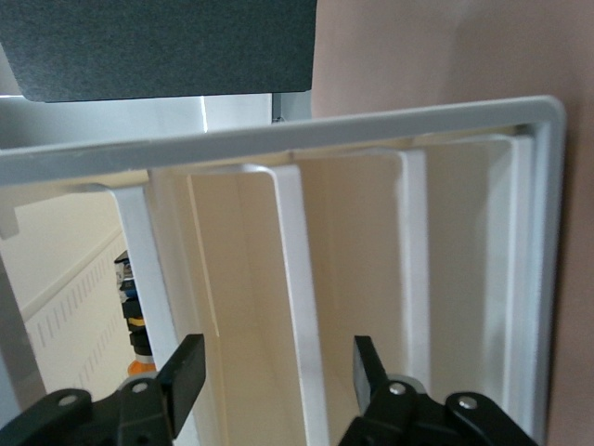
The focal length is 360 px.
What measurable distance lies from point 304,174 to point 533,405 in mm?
220

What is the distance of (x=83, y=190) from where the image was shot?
0.150 metres

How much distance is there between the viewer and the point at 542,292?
0.687ft

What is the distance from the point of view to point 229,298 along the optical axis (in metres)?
0.499

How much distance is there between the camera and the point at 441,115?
169 millimetres

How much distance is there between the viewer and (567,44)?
192 millimetres

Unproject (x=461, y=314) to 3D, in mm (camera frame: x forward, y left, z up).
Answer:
(263, -119, -64)

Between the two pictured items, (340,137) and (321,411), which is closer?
(340,137)

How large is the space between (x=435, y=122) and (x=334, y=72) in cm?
37.6

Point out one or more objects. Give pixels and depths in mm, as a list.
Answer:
- white drawer lip [295,307]: 169 mm

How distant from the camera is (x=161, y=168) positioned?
14.4cm

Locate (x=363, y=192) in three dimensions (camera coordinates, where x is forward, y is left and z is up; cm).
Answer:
(23.1, -4.1, 2.2)

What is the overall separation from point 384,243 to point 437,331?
12.3 cm

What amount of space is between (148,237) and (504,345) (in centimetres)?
22.0

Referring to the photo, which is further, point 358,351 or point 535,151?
point 535,151

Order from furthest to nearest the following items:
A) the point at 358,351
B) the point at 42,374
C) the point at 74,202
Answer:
1. the point at 74,202
2. the point at 42,374
3. the point at 358,351

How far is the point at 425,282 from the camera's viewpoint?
193 mm

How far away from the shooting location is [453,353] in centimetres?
27.8
